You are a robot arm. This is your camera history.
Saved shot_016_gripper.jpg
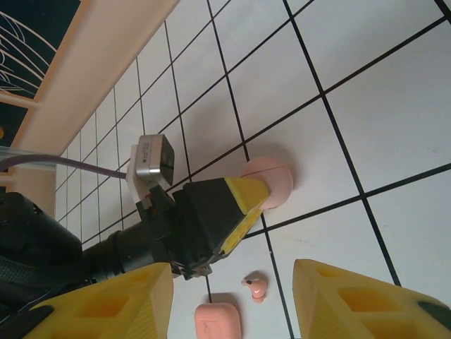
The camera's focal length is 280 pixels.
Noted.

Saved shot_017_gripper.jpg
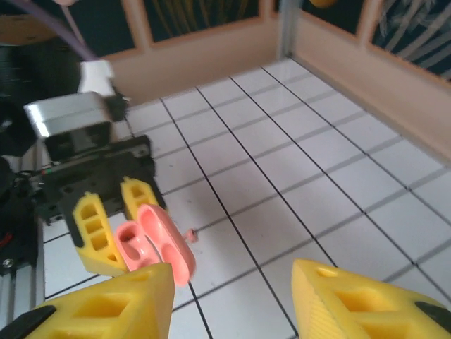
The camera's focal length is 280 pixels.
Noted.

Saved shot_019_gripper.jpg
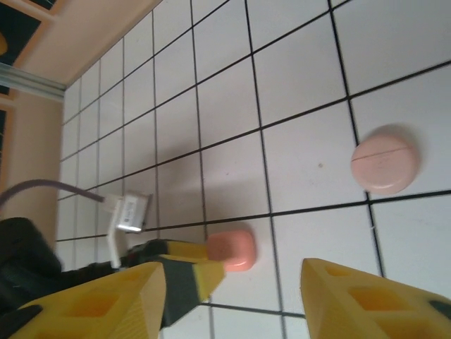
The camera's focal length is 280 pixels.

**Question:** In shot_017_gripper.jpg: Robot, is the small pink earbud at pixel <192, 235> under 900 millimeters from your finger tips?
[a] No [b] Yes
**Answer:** b

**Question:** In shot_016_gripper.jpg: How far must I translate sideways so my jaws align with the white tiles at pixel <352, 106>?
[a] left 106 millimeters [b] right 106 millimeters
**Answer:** b

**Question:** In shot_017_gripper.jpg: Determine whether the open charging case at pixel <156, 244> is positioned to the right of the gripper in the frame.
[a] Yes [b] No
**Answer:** b

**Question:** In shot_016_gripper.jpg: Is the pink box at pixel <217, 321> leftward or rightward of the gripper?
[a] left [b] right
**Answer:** a

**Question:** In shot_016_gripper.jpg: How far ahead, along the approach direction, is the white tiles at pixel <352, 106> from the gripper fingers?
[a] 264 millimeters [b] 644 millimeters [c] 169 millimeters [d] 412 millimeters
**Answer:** c

